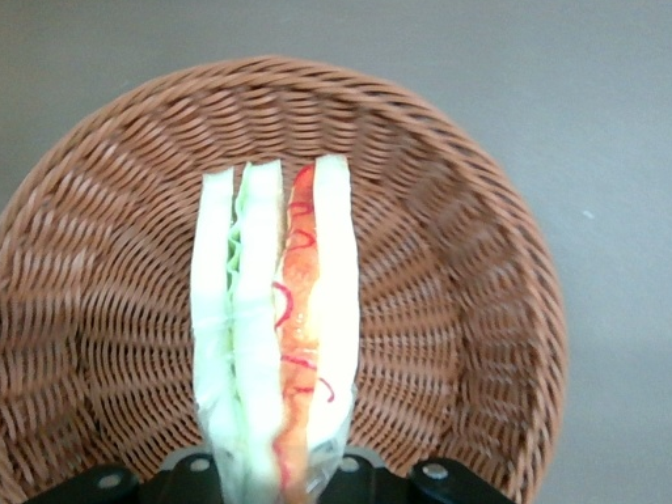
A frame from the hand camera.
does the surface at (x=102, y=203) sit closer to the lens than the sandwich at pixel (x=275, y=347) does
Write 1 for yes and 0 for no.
0
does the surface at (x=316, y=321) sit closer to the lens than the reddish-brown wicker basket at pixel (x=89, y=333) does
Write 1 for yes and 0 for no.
1
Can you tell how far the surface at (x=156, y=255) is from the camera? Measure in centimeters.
28.0 centimeters from the camera.
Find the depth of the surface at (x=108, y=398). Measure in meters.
0.278 meters from the camera.
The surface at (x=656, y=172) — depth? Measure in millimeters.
The camera is 308 millimeters from the surface at (x=656, y=172).
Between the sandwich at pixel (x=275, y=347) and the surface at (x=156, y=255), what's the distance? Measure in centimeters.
approx 18.6 centimeters
